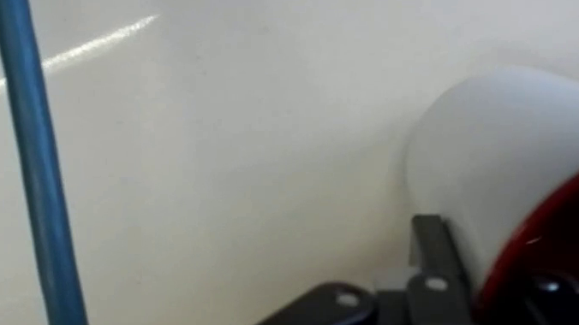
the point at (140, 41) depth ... 23.8 centimetres
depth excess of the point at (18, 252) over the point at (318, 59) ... 4.3 centimetres
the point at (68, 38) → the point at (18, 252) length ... 10.0 centimetres
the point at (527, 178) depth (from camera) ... 12.8 centimetres
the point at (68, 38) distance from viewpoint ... 24.0 centimetres
